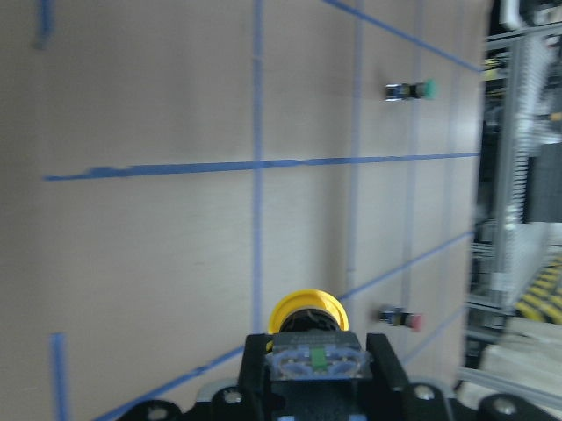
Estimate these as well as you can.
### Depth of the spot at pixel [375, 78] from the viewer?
About 73.7 cm

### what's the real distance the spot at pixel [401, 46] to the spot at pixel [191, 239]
About 59.8 cm

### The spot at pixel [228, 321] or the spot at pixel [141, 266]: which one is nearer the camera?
The spot at pixel [141, 266]

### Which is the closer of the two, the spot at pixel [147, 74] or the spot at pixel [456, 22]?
The spot at pixel [147, 74]

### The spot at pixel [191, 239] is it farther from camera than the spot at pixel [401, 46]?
No

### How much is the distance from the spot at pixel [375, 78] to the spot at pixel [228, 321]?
About 49.9 cm

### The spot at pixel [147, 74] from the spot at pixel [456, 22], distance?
About 89.6 cm

